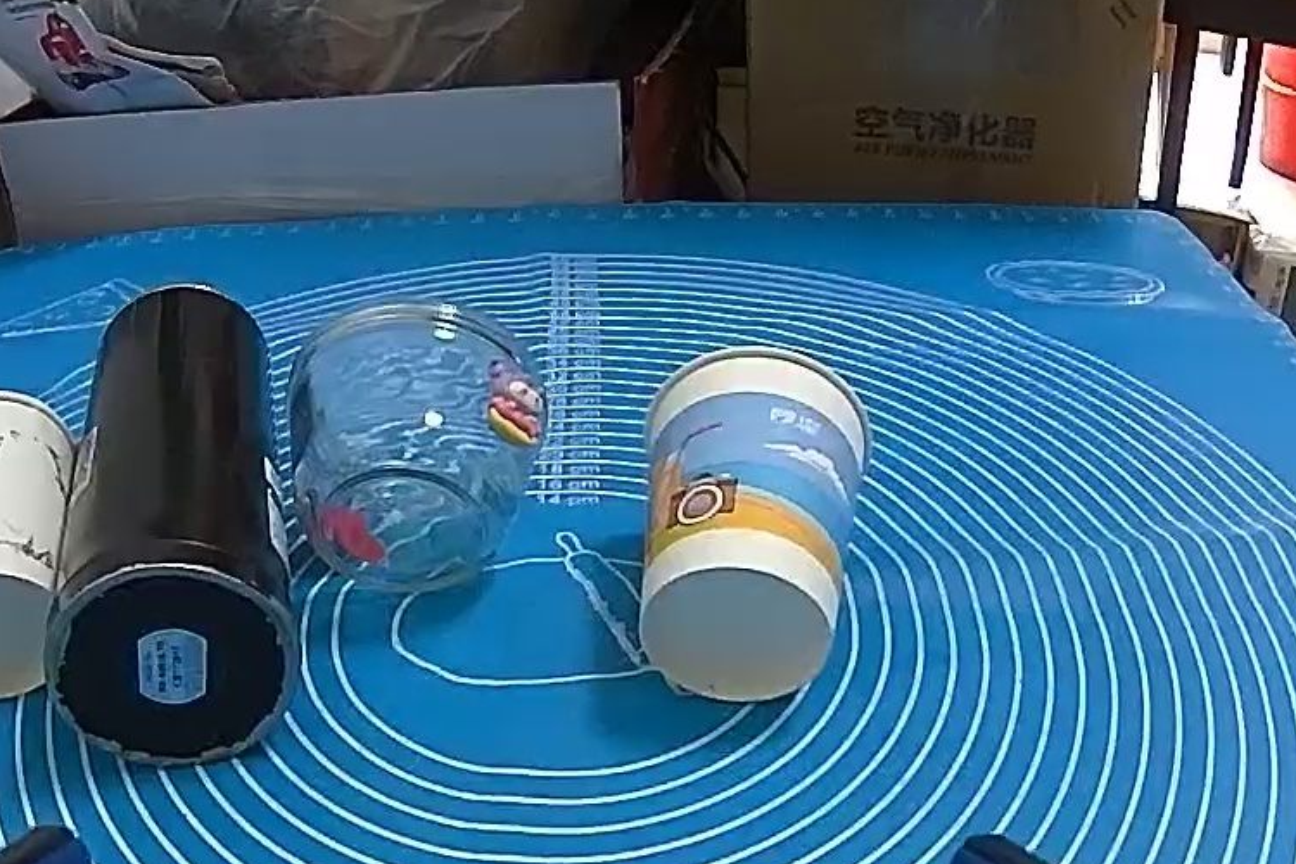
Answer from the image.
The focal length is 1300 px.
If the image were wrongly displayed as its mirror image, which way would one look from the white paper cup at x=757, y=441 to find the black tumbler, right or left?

right

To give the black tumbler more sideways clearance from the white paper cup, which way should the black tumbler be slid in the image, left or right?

left

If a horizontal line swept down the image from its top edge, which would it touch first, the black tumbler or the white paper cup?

the white paper cup

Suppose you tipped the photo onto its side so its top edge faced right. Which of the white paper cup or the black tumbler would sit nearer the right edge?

the white paper cup

